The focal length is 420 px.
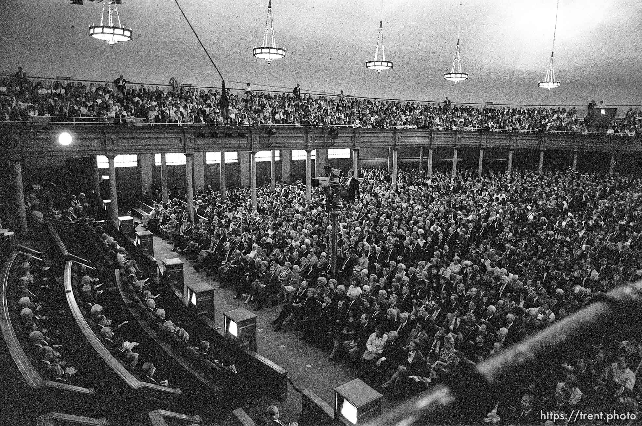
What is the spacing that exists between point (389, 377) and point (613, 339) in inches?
310

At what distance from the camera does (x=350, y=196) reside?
452 inches

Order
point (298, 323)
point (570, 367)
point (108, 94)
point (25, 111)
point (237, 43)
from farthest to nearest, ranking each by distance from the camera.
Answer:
point (237, 43) > point (108, 94) > point (25, 111) > point (298, 323) > point (570, 367)

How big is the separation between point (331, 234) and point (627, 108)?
32.0 meters

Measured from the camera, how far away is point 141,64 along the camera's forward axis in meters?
24.2

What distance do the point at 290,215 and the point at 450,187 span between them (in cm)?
1009

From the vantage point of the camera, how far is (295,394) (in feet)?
26.0

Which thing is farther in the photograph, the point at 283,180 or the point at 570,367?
the point at 283,180

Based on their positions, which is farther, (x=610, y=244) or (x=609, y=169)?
(x=609, y=169)

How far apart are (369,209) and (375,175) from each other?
36.8 ft

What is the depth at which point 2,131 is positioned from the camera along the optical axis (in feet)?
46.5

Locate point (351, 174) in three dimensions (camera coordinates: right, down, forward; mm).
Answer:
(882, -1106, 11977)

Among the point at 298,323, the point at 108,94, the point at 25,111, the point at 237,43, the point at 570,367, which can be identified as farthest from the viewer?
the point at 237,43

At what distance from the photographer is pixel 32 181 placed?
21109mm

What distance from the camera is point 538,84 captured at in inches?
1439

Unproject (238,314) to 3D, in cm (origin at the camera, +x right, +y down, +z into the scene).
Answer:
(-164, 202, 838)

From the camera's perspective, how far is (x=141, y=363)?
7.62 m

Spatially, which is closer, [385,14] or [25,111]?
[25,111]

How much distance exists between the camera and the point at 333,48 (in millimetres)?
30797

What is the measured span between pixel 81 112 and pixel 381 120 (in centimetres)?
1657

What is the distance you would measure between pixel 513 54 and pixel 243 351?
3548 centimetres

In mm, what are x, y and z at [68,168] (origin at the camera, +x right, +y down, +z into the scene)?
(-13302, -2356, 22156)

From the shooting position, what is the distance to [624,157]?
2992 cm
